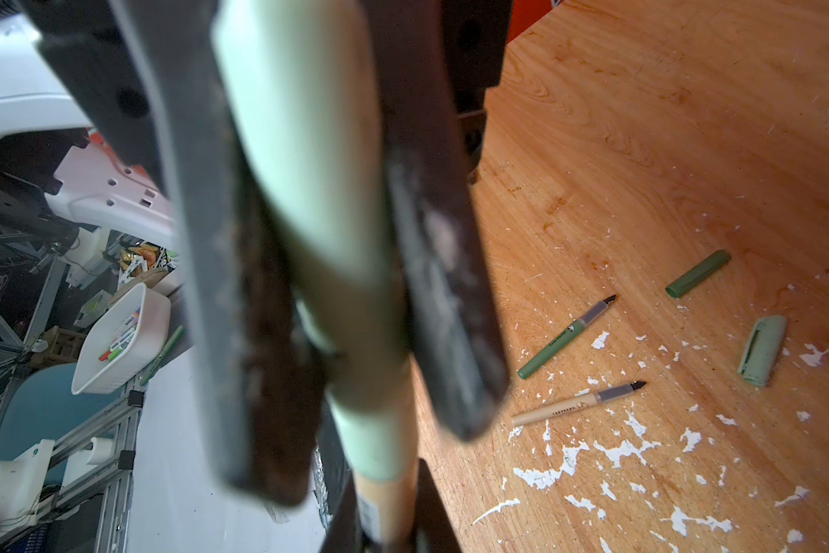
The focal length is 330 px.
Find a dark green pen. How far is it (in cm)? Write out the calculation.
Pixel: (585, 319)
Endpoints: (520, 377), (613, 295)
Apparent size = sqrt((613 - 520)**2 + (377 - 295)**2) = 124 px
Physical size ~ 12.4 cm
Depth = focal length * physical size / apparent size = 330 * 12.4 / 124 = 33.0 cm
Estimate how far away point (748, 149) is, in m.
0.34
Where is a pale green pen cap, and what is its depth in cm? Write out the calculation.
Pixel: (766, 336)
Endpoints: (750, 382), (774, 315)
Apparent size = sqrt((774 - 750)**2 + (382 - 315)**2) = 71 px
Physical size ~ 5.8 cm
Depth = focal length * physical size / apparent size = 330 * 5.8 / 71 = 27.0 cm
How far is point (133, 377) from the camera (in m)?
0.70
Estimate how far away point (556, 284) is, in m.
0.38
